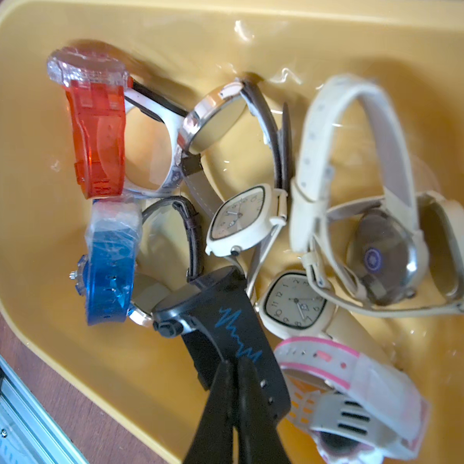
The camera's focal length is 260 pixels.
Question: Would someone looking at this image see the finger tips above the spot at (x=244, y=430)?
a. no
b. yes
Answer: b

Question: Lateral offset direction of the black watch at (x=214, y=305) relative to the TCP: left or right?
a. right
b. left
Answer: b

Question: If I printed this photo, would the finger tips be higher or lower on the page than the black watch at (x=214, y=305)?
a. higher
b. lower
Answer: b

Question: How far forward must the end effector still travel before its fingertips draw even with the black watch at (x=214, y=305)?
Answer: 0.8 in

